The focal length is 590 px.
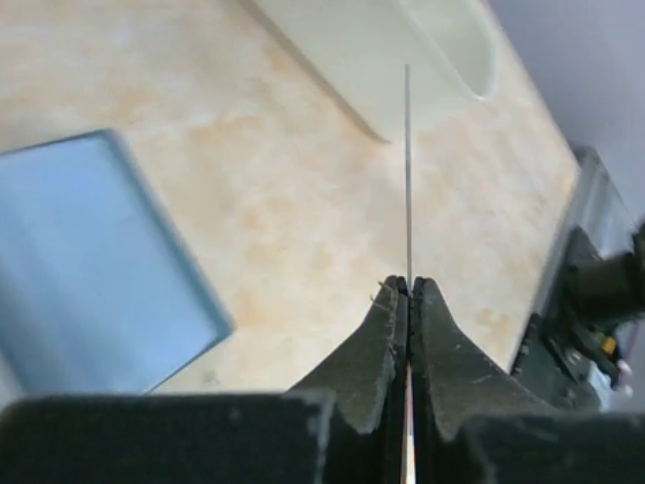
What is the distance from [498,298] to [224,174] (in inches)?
10.16

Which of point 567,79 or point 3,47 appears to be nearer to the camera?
point 3,47

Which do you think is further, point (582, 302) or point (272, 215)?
point (582, 302)

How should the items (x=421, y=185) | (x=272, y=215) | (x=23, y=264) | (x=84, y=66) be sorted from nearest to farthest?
1. (x=23, y=264)
2. (x=84, y=66)
3. (x=272, y=215)
4. (x=421, y=185)

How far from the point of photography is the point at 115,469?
3.4 cm

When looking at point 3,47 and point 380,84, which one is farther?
point 380,84

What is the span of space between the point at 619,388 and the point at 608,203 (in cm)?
29.7

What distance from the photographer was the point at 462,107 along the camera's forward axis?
14.54 inches

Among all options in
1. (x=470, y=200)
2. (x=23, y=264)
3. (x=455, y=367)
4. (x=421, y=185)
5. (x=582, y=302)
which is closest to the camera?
(x=455, y=367)

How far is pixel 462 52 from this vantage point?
0.425m

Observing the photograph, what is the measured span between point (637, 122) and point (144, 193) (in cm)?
70.5

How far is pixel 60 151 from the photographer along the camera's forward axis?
0.231 metres

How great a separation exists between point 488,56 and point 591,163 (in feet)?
1.434

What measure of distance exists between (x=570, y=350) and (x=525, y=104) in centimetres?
31.1

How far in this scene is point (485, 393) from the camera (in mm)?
77

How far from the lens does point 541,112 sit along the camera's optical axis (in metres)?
0.696

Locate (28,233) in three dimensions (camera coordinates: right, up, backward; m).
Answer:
(-0.099, 0.003, -0.217)

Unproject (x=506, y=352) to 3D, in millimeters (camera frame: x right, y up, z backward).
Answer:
(142, -85, -445)

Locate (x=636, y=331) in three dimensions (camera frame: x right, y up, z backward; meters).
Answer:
(0.361, -0.104, -0.638)

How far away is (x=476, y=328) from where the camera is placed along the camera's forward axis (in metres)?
0.425

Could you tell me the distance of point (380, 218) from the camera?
1.282 ft

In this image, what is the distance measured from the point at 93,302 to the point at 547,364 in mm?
373

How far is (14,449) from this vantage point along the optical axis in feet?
0.115
